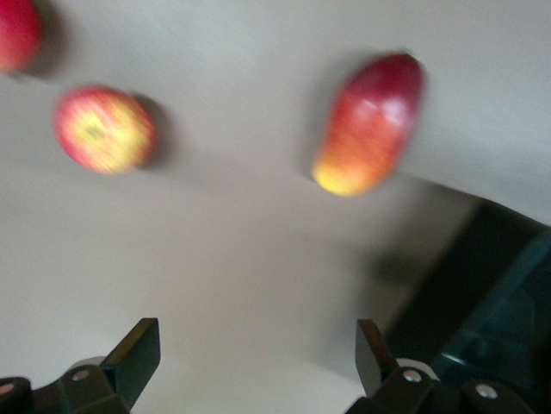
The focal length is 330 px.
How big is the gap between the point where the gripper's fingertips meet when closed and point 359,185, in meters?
0.16

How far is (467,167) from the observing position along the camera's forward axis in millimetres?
308

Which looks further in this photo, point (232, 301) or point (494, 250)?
point (232, 301)

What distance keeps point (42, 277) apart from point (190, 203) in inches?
8.95

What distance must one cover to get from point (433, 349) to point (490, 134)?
195 mm

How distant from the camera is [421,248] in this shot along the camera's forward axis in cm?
34.1

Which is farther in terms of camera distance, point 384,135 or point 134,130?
point 134,130

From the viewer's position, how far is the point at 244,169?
0.33 meters

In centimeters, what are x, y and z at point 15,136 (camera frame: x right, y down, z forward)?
(-27.7, -7.8, 34.9)

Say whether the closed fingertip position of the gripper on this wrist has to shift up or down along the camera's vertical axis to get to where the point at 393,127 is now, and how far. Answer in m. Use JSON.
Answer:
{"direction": "up", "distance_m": 0.125}

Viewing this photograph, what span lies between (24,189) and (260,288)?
28.6 cm

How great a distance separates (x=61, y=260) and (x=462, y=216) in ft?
1.48

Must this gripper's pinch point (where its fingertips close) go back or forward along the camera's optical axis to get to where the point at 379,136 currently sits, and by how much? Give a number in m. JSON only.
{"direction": "forward", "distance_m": 0.090}

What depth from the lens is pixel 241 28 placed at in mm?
288

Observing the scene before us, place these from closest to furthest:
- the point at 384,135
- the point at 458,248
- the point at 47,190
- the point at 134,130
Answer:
the point at 384,135 → the point at 134,130 → the point at 458,248 → the point at 47,190

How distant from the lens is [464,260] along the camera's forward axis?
0.30 metres

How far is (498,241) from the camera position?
265 millimetres

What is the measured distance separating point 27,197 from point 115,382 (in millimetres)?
352

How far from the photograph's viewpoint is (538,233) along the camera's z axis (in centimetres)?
23.1

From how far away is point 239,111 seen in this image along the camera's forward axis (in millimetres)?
313

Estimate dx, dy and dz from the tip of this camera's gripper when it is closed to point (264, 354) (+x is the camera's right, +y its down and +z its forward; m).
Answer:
(-0.006, 0.114, 0.246)

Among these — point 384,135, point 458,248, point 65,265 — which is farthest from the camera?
point 65,265

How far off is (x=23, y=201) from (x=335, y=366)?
0.41 meters

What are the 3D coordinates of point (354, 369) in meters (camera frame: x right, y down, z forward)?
(0.092, 0.192, 0.402)

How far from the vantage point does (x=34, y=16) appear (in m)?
0.28

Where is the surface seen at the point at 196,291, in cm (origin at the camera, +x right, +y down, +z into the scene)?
(-9.6, 9.5, 39.1)
